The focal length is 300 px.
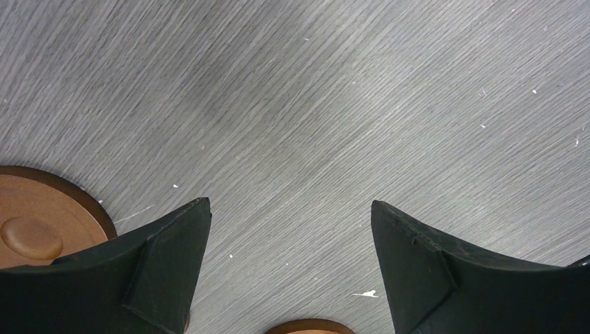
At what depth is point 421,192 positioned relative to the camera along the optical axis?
8.62 inches

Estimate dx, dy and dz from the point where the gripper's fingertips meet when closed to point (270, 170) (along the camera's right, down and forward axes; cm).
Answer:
(-1.4, -1.7, 5.6)

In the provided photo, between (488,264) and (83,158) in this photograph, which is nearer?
(488,264)

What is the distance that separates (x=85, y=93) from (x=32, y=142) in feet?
0.174

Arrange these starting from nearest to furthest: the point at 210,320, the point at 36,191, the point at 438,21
the point at 438,21, the point at 36,191, the point at 210,320

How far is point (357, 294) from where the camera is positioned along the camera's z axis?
0.268m

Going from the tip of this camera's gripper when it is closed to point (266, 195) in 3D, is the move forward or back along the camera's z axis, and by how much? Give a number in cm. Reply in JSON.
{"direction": "forward", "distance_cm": 6.5}

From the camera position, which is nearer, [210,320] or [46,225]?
[46,225]

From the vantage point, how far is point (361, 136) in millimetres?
196

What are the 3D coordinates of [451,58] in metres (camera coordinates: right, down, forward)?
(0.092, -0.065, 0.175)

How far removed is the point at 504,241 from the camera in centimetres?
24.6

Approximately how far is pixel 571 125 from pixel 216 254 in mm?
269

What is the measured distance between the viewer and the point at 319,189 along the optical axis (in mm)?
214

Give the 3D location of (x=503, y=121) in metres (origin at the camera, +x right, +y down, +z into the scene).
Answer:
(0.137, -0.031, 0.195)

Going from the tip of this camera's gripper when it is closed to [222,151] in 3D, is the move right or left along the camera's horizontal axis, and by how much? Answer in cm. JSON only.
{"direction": "left", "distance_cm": 4.5}

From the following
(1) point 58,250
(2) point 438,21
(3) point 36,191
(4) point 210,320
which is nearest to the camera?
(2) point 438,21

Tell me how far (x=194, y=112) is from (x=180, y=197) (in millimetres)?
65

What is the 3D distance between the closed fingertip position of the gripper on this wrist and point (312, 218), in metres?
0.080

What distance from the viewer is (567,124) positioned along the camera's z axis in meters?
0.198

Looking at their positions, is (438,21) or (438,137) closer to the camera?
(438,21)

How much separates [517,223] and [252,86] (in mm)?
230

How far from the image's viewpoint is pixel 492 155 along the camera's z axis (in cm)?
20.7

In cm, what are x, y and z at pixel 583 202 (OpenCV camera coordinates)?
(22.3, 2.6, 23.0)

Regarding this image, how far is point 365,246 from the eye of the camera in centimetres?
24.2

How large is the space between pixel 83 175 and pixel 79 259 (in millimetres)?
156

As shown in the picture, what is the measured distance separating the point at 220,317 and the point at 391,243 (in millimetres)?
217

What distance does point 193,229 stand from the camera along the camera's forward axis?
4.90 inches
